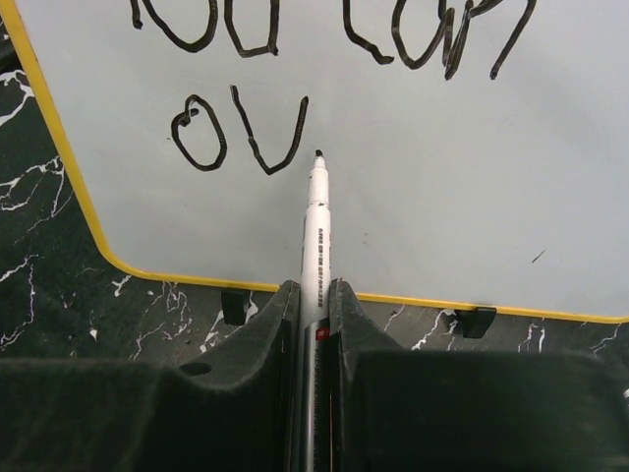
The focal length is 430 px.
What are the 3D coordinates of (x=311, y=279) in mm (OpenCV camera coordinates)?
(-1, 14, 137)

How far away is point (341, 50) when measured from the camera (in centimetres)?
15.6

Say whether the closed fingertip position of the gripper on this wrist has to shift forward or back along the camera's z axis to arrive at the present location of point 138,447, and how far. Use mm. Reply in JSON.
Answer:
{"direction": "back", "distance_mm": 115}

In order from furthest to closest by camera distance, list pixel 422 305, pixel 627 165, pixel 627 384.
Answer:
pixel 627 384 > pixel 422 305 > pixel 627 165

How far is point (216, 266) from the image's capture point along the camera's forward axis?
251 mm

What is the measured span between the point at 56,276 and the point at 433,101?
254mm

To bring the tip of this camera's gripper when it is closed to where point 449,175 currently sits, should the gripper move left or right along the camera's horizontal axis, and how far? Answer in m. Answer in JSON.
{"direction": "right", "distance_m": 0.062}

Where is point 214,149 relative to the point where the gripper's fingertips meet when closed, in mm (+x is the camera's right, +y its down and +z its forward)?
(-44, -57, 42)

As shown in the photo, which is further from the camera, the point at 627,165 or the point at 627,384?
the point at 627,384

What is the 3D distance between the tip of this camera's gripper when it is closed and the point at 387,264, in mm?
102

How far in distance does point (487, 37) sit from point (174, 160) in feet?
0.457

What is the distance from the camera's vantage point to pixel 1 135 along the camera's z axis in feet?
0.941

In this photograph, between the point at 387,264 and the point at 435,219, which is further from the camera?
the point at 387,264

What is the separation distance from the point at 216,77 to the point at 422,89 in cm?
8.0

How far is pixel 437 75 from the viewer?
6.31 inches

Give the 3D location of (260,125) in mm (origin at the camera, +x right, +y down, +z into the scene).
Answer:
(-22, -46, 181)

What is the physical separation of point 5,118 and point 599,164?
34.9 cm

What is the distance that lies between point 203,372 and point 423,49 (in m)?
0.136

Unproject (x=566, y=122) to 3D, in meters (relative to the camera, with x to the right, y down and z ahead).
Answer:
(0.105, -0.047, 0.171)

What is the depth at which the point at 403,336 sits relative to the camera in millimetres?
293

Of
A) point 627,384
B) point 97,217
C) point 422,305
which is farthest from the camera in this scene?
point 627,384

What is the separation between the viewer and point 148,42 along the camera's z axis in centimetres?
15.9

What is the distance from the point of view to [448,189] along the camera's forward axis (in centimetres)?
20.0

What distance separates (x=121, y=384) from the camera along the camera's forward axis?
33 mm

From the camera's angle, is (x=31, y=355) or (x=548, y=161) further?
(x=31, y=355)

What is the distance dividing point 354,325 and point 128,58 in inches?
5.28

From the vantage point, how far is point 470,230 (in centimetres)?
22.0
